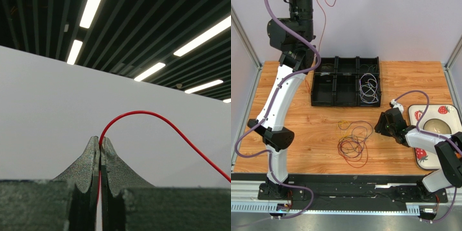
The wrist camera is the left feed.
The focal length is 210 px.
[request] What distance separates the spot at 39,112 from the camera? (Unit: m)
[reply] 0.486 m.
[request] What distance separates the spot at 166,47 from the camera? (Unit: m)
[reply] 2.612 m.
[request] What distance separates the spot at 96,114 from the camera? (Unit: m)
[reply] 0.535 m.
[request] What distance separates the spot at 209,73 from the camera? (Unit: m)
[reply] 3.222 m.
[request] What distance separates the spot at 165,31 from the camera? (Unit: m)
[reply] 2.313 m.
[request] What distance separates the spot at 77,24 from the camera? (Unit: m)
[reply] 2.372 m.
